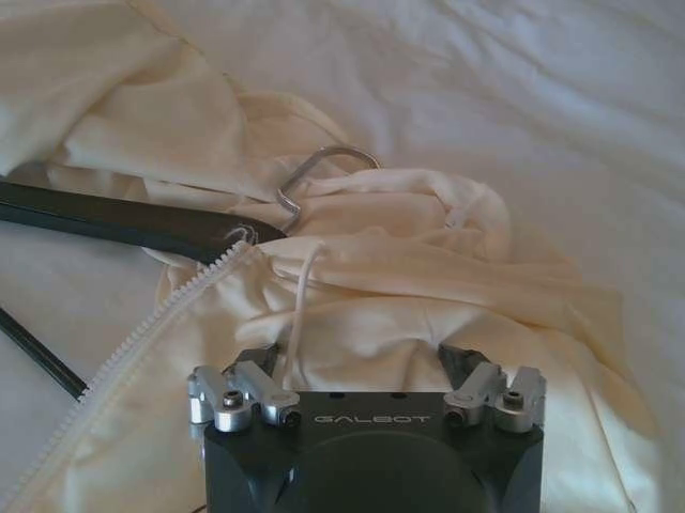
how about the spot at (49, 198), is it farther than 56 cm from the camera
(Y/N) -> N
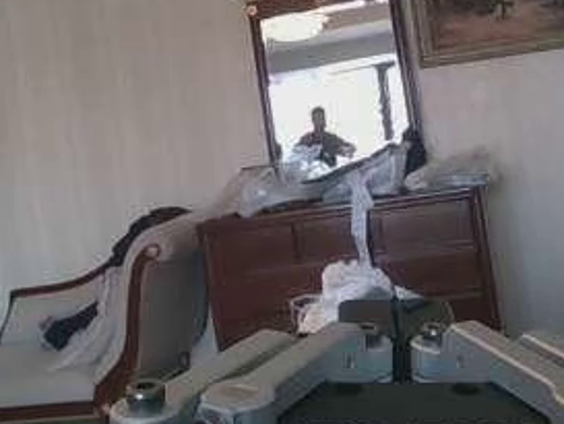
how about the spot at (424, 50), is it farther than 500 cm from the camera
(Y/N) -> N
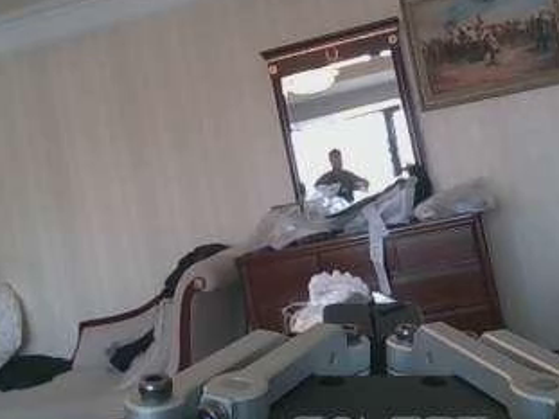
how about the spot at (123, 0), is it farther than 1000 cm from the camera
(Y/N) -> N
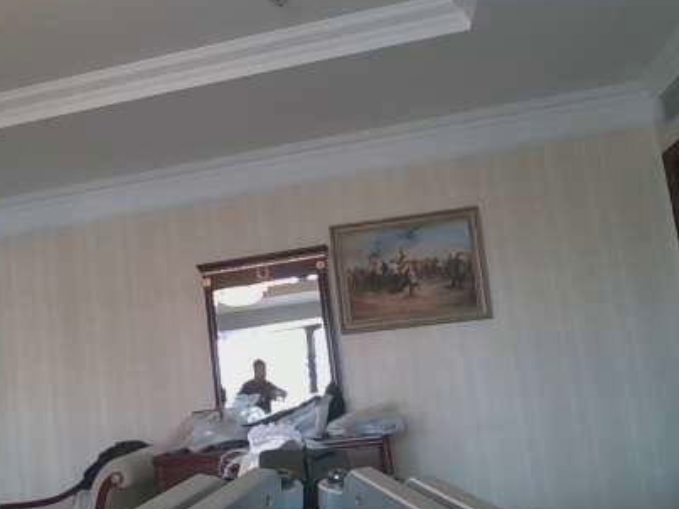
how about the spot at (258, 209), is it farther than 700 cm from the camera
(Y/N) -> N
